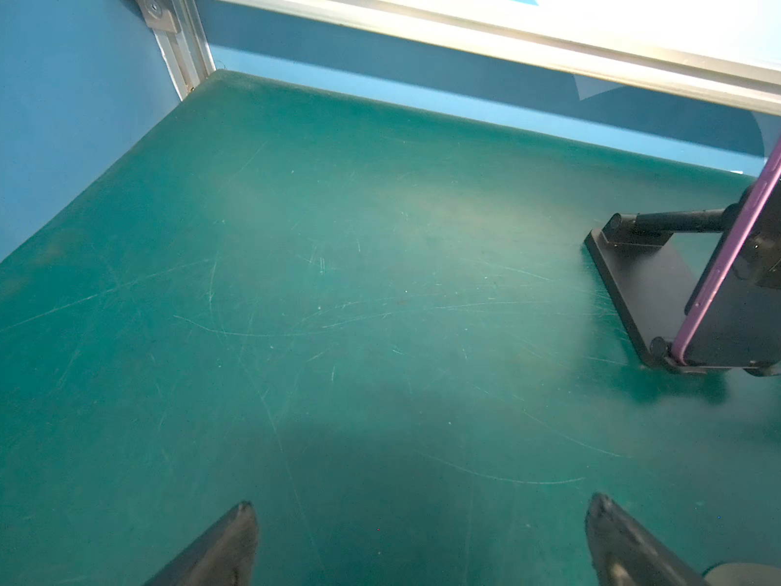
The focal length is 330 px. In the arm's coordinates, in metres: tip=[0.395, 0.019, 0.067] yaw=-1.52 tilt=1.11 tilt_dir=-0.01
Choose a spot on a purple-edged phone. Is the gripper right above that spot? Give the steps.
Purple-edged phone: at (779, 243)
Spot straight below the gripper: (401, 540)
Gap right in the picture ≈ 0.162 m
Gap up in the picture ≈ 0.100 m
Picture right, in the arm's axes = (cos(yaw), sin(yaw)) = (cos(-1.52), sin(-1.52)) = (0.051, -0.999)
Picture up, in the arm's axes = (-sin(yaw), cos(yaw)) = (0.999, 0.051)
Move = gap right × picture right + gap up × picture up = 0.162 × (0.051, -0.999) + 0.100 × (0.999, 0.051) = (0.108, -0.157) m
New position = tip + move = (0.395, 0.019) + (0.108, -0.157) = (0.503, -0.138) m
Distance to move = √(0.108² + (-0.157)²) = 0.191 m
Lined up (within 0.02 m)? 0.191 ≥ 0.02, so no
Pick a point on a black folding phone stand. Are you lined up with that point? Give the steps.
Black folding phone stand: at (638, 274)
Spot straight below the gripper: (401, 540)
Gap right in the picture ≈ 0.168 m
Gap up in the picture ≈ 0.155 m
Picture right, in the arm's axes = (cos(yaw), sin(yaw)) = (cos(-1.52), sin(-1.52)) = (0.051, -0.999)
Picture up, in the arm's axes = (-sin(yaw), cos(yaw)) = (0.999, 0.051)
Move = gap right × picture right + gap up × picture up = 0.168 × (0.051, -0.999) + 0.155 × (0.999, 0.051) = (0.163, -0.160) m
New position = tip + move = (0.395, 0.019) + (0.163, -0.160) = (0.558, -0.141) m
Distance to move = √(0.163² + (-0.160)²) = 0.228 m
Lined up (within 0.02 m)? 0.228 ≥ 0.02, so no
